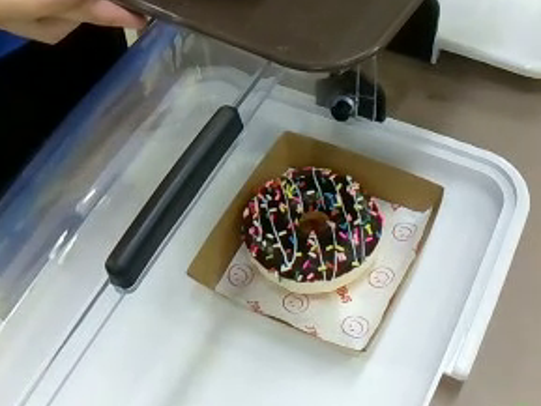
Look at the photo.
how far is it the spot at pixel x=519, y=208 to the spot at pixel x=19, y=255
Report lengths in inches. 13.3
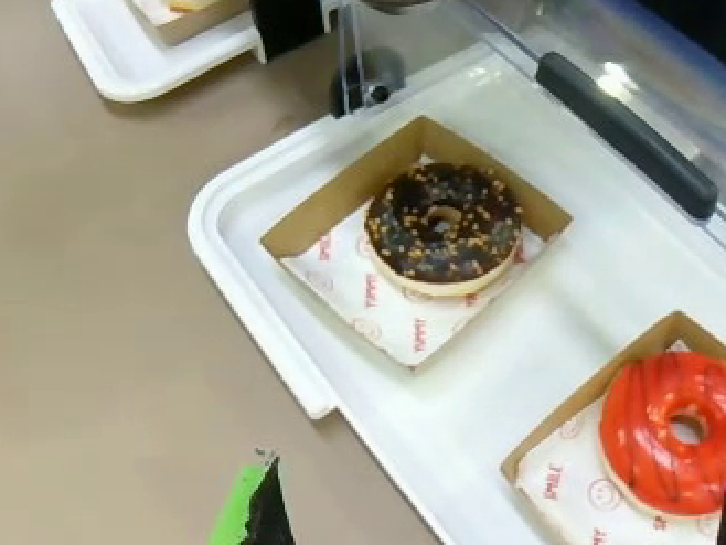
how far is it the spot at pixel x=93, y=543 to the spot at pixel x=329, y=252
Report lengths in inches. 9.0
